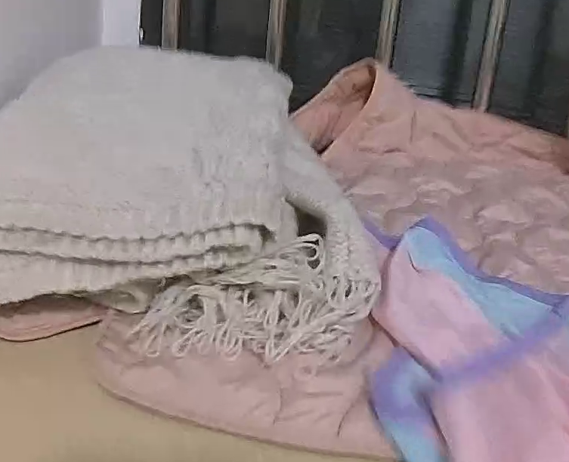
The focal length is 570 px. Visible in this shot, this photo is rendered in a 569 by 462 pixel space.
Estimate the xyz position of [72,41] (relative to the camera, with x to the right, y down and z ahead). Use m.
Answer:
(-0.283, -0.262, 0.693)

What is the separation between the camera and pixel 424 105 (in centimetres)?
69.1

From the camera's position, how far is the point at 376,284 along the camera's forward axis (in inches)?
13.11

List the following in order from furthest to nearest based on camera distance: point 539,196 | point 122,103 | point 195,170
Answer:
1. point 539,196
2. point 122,103
3. point 195,170

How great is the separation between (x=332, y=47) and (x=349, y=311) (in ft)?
1.62

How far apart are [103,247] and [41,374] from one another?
0.08 meters

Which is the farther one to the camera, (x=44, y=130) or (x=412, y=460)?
(x=44, y=130)

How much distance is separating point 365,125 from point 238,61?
22.7cm

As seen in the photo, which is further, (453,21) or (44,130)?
(453,21)

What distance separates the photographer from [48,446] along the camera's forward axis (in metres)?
0.25

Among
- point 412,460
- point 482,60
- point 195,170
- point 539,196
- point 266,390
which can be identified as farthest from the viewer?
point 482,60

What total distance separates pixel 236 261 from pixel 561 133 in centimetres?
59.7

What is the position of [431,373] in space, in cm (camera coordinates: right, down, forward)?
(8.1, 7.8, 29.8)

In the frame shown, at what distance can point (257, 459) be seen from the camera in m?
0.25

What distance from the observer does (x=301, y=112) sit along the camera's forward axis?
638mm

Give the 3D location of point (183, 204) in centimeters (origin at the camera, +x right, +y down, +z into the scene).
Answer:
(-5.8, -1.6, 32.4)

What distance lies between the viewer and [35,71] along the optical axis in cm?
60.4

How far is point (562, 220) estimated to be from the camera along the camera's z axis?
1.748ft

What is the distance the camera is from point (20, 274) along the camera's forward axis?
314 mm

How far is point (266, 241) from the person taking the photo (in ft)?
1.06

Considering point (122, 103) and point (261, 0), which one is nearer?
point (122, 103)

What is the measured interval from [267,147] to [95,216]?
11.7cm

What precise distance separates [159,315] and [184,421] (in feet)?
0.22
